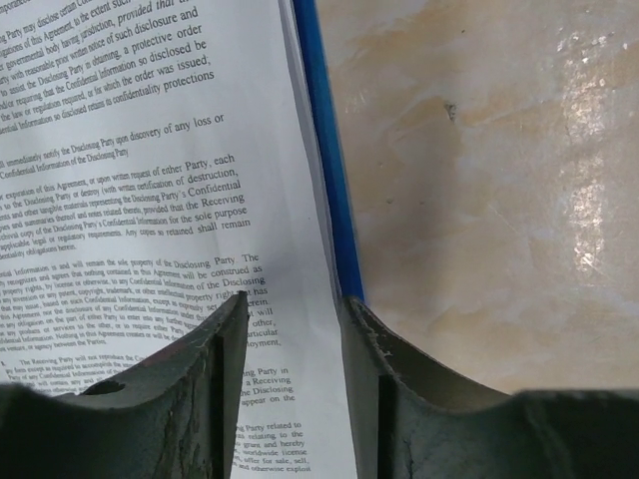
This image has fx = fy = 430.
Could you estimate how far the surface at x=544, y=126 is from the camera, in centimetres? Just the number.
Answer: 11.8
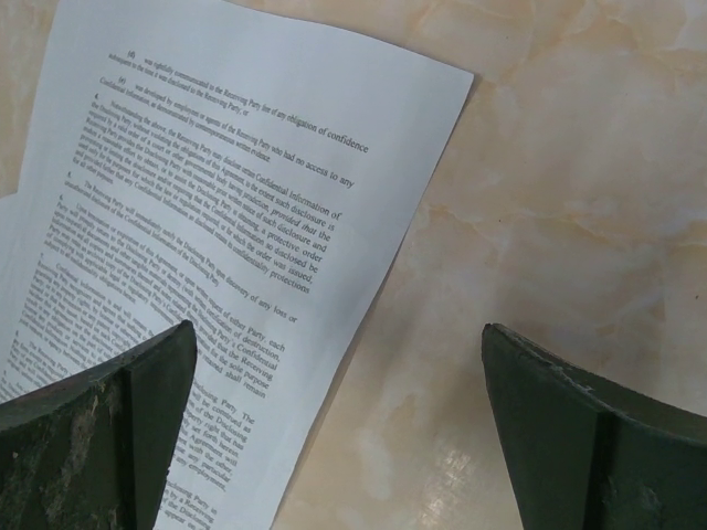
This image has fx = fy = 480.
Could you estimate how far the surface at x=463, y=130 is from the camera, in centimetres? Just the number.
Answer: 16.0
